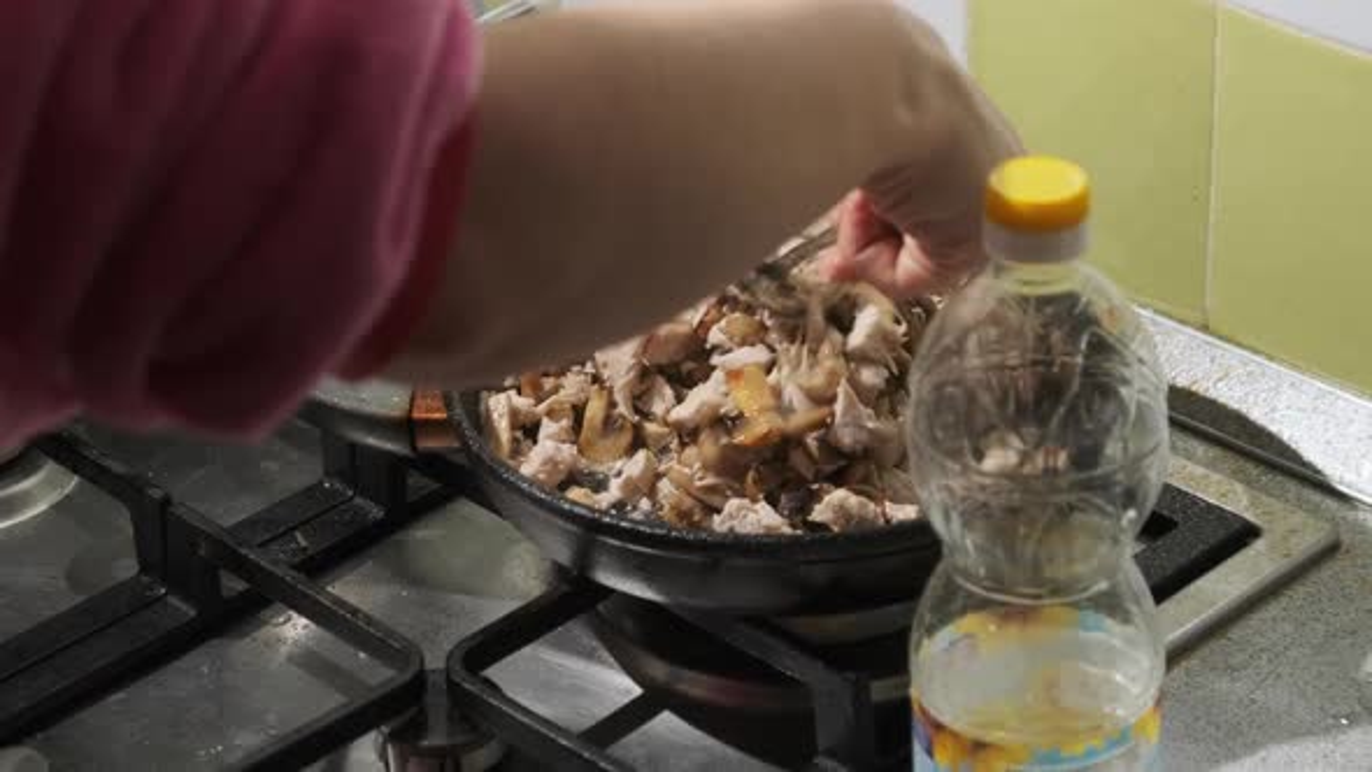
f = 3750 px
Q: Work out how far the pile of mushrooms is from the camera's viewpoint.
a) 6 ft
b) 12 ft
A: a
Q: From the camera, how far is the sleeve cuff?
a) 4 ft
b) 37 ft
c) 18 ft
d) 8 ft
A: a
